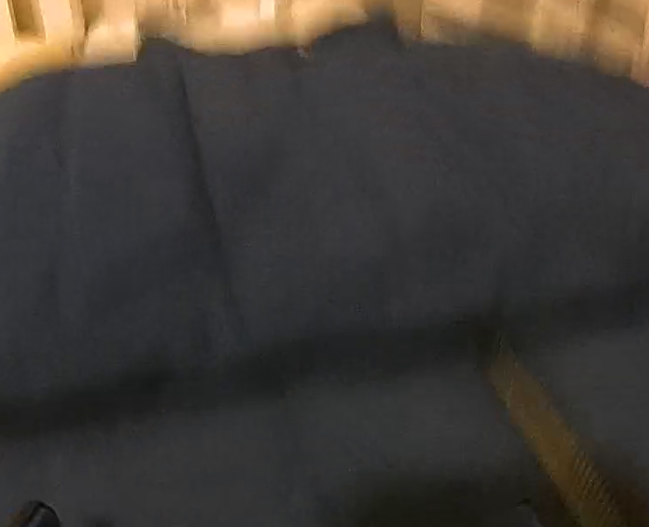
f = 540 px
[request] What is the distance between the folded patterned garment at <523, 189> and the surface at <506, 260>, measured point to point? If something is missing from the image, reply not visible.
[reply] not visible
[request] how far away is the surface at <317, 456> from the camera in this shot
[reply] 0.130 metres
